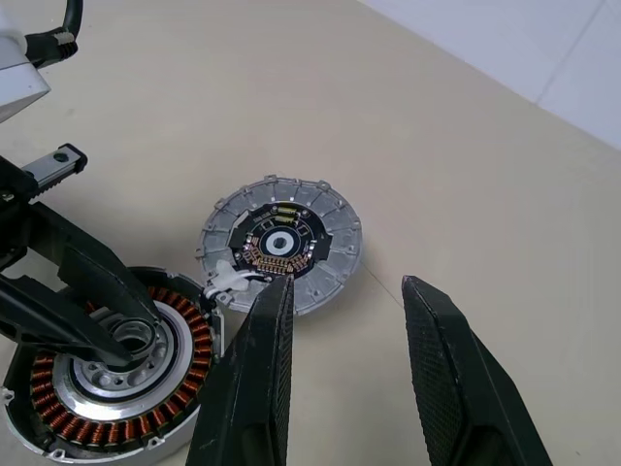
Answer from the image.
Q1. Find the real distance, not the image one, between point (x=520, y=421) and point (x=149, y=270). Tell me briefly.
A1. The real-world distance between point (x=520, y=421) and point (x=149, y=270) is approximately 183 mm.

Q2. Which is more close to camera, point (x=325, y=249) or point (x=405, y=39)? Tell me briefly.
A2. Between point (x=325, y=249) and point (x=405, y=39), the one closer to the camera is point (x=325, y=249).

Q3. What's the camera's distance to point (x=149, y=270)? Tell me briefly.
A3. Along the camera's viewing axis, point (x=149, y=270) is 202 mm out.

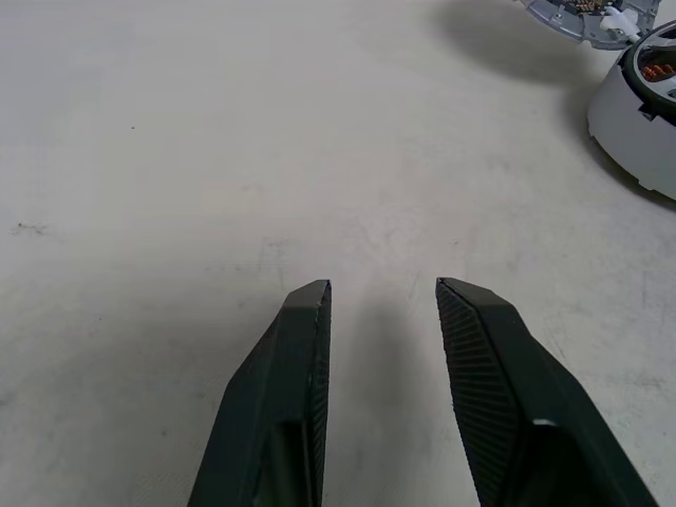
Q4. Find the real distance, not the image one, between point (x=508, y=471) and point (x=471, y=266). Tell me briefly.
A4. The real-world distance between point (x=508, y=471) and point (x=471, y=266) is approximately 80 mm.

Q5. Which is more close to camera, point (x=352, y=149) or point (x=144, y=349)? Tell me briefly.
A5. Between point (x=352, y=149) and point (x=144, y=349), the one closer to the camera is point (x=144, y=349).

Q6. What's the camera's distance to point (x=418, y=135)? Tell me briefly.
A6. Along the camera's viewing axis, point (x=418, y=135) is 170 mm out.

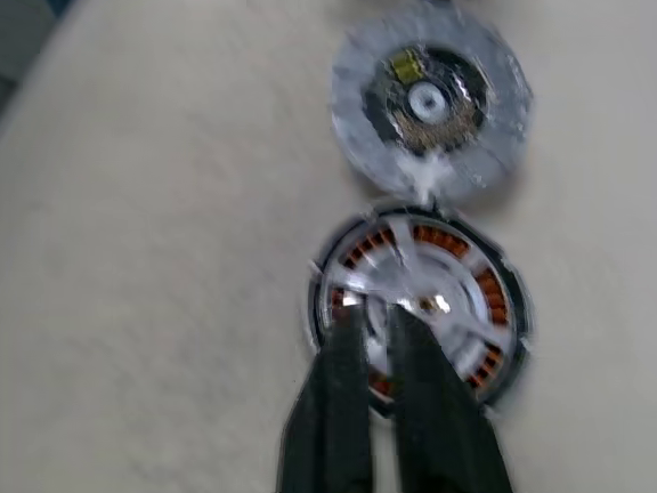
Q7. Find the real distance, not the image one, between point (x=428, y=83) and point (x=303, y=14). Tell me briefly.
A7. The real-world distance between point (x=428, y=83) and point (x=303, y=14) is approximately 88 mm.

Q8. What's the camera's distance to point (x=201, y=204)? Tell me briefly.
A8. Along the camera's viewing axis, point (x=201, y=204) is 199 mm out.

